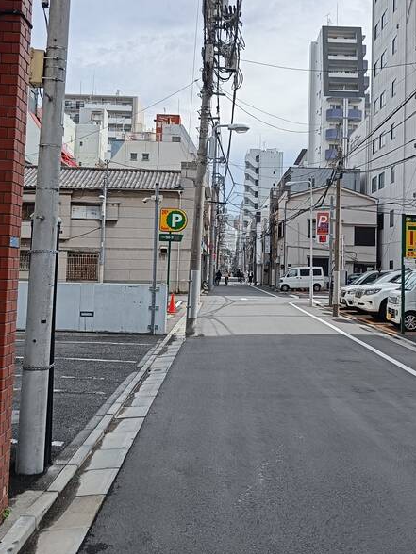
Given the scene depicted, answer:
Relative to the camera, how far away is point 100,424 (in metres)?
8.01

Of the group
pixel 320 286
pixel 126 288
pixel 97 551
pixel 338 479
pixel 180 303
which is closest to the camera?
pixel 97 551

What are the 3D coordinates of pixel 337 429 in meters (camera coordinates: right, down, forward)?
(1.50, 1.76, 7.64)

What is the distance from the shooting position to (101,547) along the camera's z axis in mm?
4561

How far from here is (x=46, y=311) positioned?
6.06 meters

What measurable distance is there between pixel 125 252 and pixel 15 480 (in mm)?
30989

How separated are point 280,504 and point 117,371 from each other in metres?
6.83

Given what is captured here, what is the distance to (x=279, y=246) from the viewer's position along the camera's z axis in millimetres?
64549

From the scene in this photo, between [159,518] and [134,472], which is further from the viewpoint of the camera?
[134,472]

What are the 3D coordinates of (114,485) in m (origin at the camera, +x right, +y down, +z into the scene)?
(-0.80, 1.80, 5.82)

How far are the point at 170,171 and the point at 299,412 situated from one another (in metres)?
30.9

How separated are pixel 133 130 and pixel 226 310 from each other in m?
54.9

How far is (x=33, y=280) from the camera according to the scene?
605 centimetres

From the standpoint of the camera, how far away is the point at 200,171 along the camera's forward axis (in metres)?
19.4

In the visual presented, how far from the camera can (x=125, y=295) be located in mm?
17189

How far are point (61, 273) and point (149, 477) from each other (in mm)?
32191

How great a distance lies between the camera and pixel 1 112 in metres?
4.71

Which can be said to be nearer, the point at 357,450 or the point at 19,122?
the point at 19,122

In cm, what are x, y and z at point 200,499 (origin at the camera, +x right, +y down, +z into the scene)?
(-6, 180, 542)

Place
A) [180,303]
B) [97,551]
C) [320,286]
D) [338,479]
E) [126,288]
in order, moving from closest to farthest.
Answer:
[97,551] < [338,479] < [126,288] < [180,303] < [320,286]

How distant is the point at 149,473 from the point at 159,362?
6.97 m

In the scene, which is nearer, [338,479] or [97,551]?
[97,551]

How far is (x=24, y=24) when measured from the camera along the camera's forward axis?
4.83m
